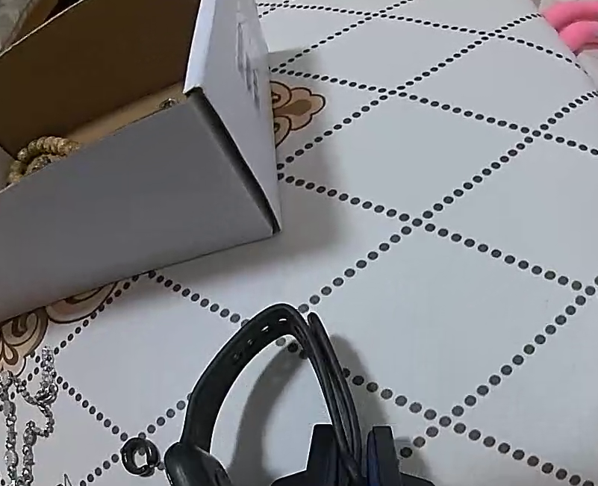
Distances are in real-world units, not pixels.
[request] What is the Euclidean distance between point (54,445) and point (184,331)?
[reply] The estimated distance from point (184,331) to point (54,445) is 0.075 m.
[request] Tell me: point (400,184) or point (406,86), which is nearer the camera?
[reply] The nearer to the camera, of point (400,184) and point (406,86), is point (400,184).
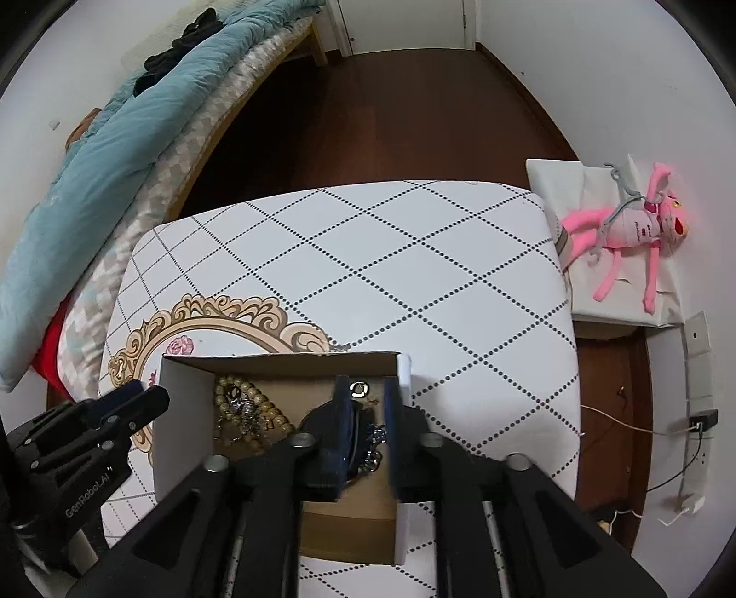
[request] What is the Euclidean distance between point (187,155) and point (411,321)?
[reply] The estimated distance from point (411,321) to point (187,155) is 0.596 m.
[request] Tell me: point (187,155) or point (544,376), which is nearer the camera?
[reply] The nearer to the camera, of point (187,155) and point (544,376), is point (544,376).
